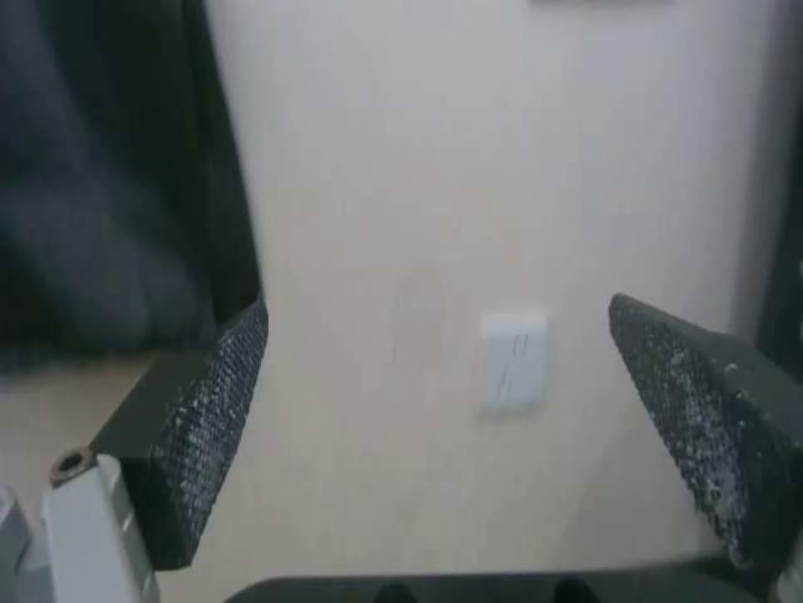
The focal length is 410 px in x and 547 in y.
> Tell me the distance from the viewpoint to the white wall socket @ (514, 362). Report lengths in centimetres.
50.8 cm
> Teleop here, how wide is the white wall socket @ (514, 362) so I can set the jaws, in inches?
3.5 in
